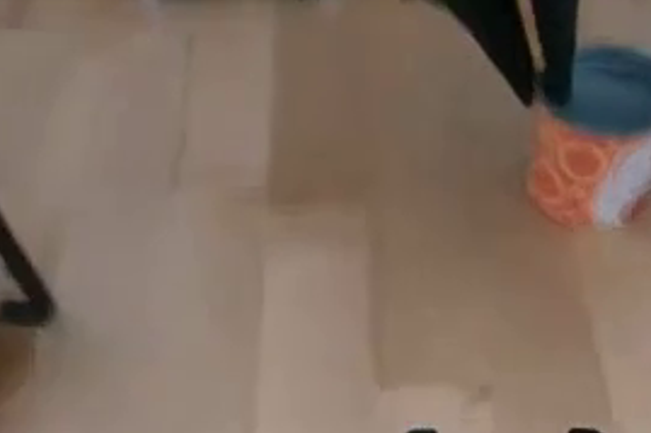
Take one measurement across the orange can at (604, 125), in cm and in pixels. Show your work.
Physical size ~ 8.1 cm
Edges: (575, 225), (627, 49)
Size in pixels = sqrt((627 - 575)**2 + (225 - 49)**2) = 184 px
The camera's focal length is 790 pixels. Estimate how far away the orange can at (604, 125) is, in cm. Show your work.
Distance from the camera = focal length * physical size / size in pixels = 790 * 8.1 / 184 = 34.8 cm
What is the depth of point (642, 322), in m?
0.339
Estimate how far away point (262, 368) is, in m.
0.322
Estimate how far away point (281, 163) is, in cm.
38.8
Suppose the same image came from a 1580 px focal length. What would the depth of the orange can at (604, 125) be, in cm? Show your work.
Distance from the camera = focal length * physical size / size in pixels = 1580 * 8.1 / 184 = 69.6 cm
